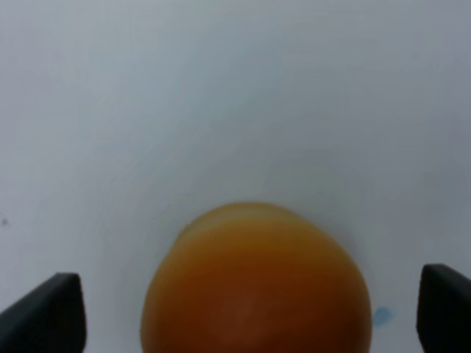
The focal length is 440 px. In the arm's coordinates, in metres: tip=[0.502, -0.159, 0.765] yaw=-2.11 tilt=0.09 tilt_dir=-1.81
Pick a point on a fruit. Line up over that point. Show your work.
Fruit: at (254, 282)
Going straight down, the gripper lands at: (251, 293)
Gap right in the picture ≈ 0.000 m
Gap up in the picture ≈ 0.004 m
Picture right, in the arm's axes = (cos(yaw), sin(yaw)) = (cos(-2.11), sin(-2.11)) = (-0.513, -0.858)
Picture up, in the arm's axes = (-sin(yaw), cos(yaw)) = (0.858, -0.513)
Move = gap right × picture right + gap up × picture up = 0.000 × (-0.513, -0.858) + 0.004 × (0.858, -0.513) = (0.003, -0.002) m
New position = tip + move = (0.502, -0.159) + (0.003, -0.002) = (0.505, -0.161) m
Length of the move = √(0.003² + (-0.002)²) = 0.004 m
Lined up to begin with (within 0.02 m)? 0.004 < 0.02, so yes
